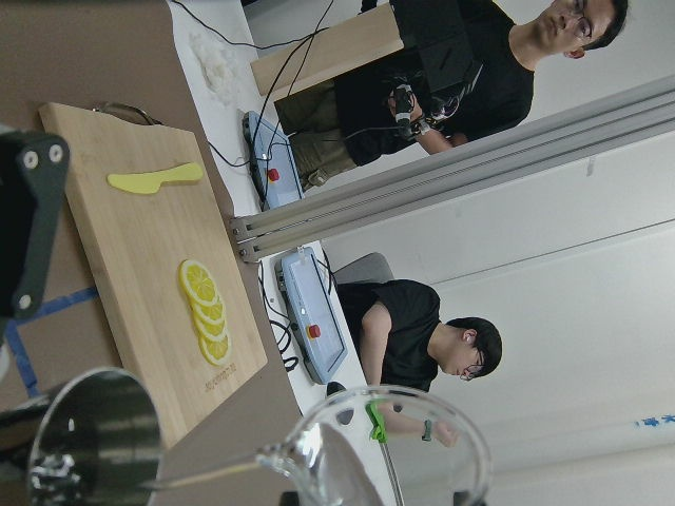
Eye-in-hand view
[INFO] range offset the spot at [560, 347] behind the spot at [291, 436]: 2.35 m
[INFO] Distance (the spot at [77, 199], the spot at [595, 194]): 2.43 m
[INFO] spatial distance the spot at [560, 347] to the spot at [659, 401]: 0.54 m
